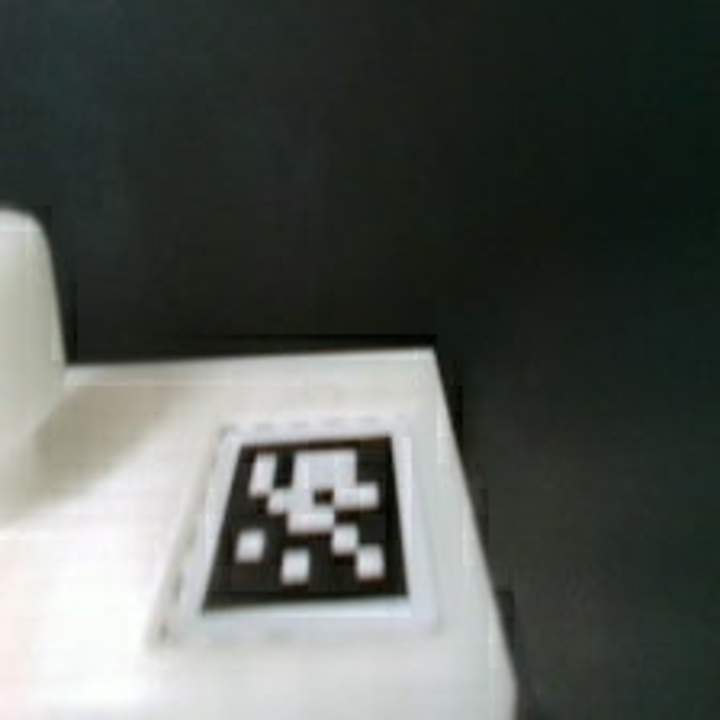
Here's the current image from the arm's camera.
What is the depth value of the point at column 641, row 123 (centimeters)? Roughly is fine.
9 cm.
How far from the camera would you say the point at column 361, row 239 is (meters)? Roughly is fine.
0.09 m.
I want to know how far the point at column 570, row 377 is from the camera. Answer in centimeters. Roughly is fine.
10 cm.
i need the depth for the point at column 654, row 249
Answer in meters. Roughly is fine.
0.10 m.
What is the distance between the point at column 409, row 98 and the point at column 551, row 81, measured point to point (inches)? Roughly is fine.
1 in.
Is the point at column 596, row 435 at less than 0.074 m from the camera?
Nope.
